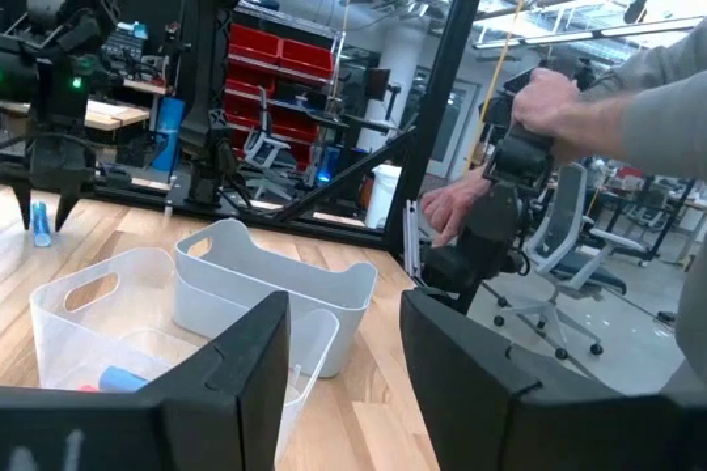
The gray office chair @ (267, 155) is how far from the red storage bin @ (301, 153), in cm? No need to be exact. 35 cm
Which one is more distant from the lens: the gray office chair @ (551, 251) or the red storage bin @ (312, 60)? the red storage bin
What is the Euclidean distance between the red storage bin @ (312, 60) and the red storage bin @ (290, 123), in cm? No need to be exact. 70 cm
